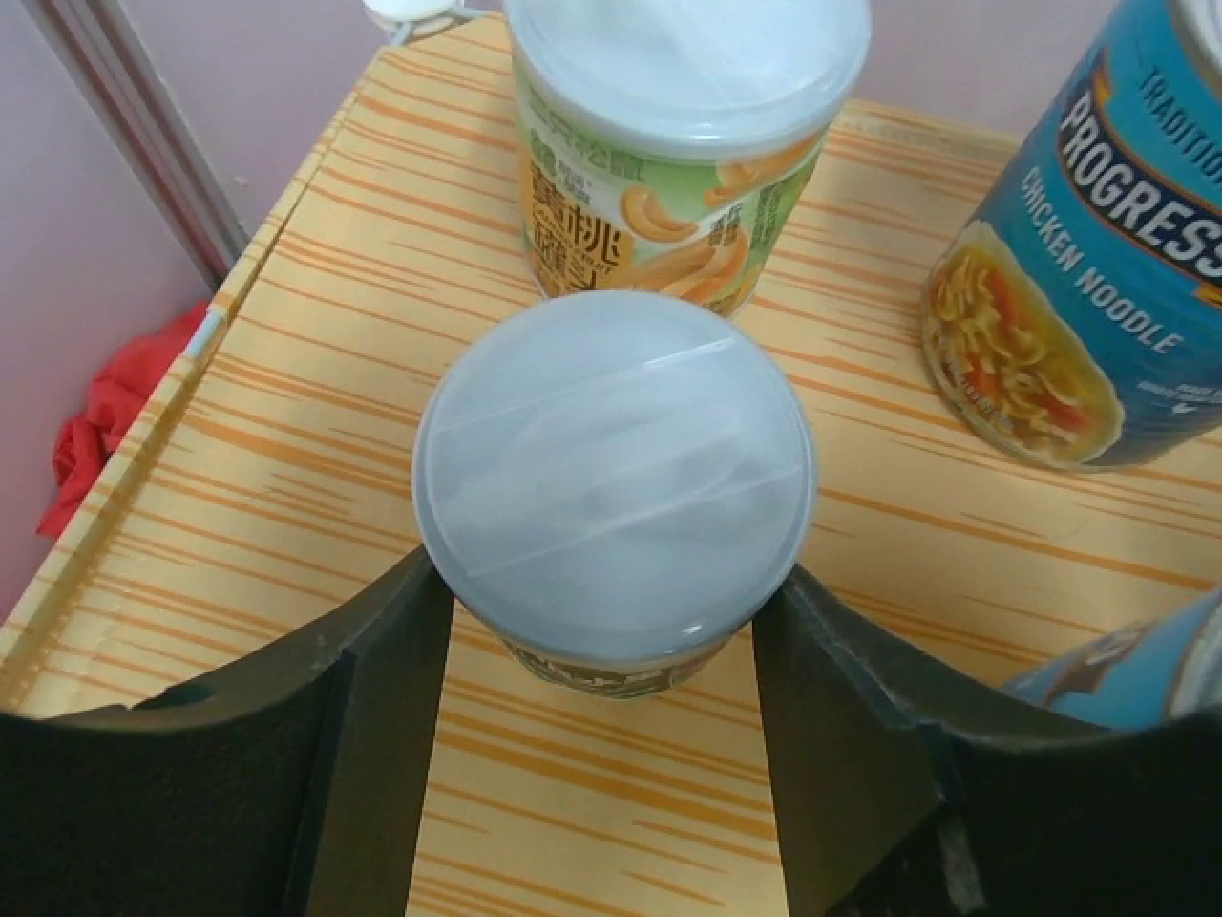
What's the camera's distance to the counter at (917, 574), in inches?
7.4 inches

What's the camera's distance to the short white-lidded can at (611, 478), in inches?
4.4 inches

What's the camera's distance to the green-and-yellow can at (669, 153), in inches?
5.7 inches

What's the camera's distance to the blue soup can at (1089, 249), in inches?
5.8 inches

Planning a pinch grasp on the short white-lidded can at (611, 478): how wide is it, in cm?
6.3 centimeters

